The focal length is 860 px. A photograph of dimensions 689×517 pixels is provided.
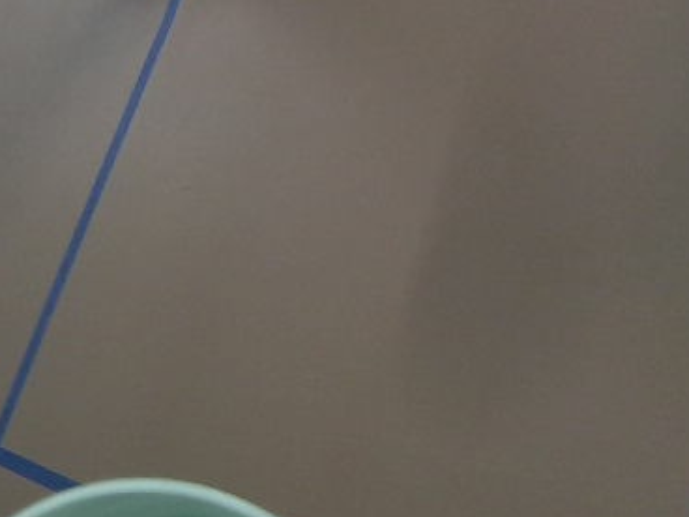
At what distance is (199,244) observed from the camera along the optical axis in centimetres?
50.8

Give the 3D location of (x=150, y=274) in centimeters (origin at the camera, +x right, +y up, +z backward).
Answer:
(-11.7, -1.0, -51.7)

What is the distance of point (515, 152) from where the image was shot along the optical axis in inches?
17.05

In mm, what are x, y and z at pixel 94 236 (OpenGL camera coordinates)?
(-161, 14, -550)

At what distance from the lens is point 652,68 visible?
41.5cm

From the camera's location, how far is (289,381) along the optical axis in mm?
448

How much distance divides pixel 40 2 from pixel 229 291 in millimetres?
341

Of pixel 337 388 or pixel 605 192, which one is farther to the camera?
pixel 337 388

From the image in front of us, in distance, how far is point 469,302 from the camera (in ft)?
1.37

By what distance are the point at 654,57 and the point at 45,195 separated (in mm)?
397

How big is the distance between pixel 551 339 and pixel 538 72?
14.0cm

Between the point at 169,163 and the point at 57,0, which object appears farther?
the point at 57,0

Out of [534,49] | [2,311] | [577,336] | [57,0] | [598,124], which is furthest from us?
[57,0]

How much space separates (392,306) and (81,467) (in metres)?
0.20

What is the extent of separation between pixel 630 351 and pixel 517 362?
48 mm

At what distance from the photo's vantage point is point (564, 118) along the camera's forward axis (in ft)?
1.40

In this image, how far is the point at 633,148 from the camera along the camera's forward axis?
0.41m

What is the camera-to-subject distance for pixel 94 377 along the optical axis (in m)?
0.51

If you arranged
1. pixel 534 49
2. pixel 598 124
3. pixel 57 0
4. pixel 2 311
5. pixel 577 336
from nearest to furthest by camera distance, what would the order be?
pixel 577 336
pixel 598 124
pixel 534 49
pixel 2 311
pixel 57 0

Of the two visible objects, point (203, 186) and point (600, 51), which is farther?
point (203, 186)

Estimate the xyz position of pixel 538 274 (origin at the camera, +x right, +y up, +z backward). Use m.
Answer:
(0.089, -0.007, -0.407)

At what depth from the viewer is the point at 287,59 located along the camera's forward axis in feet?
1.72
